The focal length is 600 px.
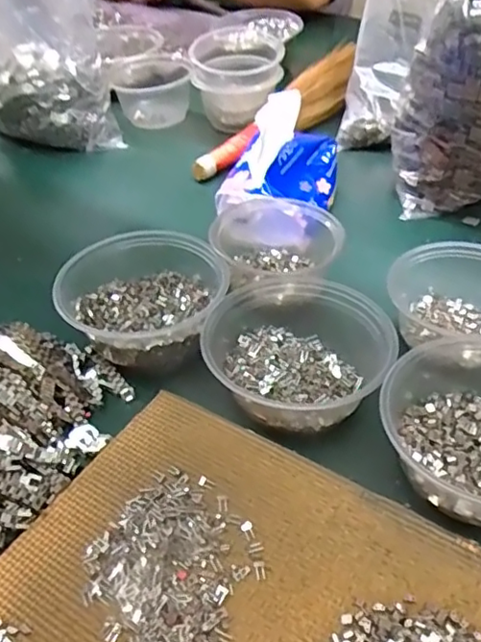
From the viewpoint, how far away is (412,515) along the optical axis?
14.65 inches

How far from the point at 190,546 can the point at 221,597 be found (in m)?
0.036

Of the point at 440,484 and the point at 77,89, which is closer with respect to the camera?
the point at 440,484

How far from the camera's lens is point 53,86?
72.1cm

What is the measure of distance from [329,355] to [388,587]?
7.43 inches

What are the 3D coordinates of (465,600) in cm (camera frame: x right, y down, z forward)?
(12.9, 16.0, 33.5)

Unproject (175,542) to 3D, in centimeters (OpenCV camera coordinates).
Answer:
(-4.0, 13.5, 35.6)

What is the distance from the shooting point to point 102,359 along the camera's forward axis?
49.8 centimetres

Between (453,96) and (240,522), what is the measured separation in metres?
0.432

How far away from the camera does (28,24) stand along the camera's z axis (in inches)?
26.55

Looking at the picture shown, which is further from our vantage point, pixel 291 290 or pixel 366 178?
pixel 366 178

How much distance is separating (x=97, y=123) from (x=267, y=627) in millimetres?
627

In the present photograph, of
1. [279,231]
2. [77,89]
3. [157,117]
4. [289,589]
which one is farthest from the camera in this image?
[157,117]

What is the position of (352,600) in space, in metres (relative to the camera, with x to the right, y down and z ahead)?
(0.064, 0.160, 0.333)

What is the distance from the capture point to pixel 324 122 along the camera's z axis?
78.8 centimetres

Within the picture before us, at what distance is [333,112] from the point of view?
0.784 meters

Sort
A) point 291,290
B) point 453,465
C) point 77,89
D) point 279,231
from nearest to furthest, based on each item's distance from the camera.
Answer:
point 453,465, point 291,290, point 279,231, point 77,89

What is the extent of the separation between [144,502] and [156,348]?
122mm

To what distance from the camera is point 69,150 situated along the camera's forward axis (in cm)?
78.2

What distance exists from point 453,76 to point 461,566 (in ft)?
1.385

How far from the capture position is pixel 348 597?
0.335 metres

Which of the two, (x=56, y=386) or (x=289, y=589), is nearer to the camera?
(x=289, y=589)

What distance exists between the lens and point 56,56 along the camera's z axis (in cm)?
75.3
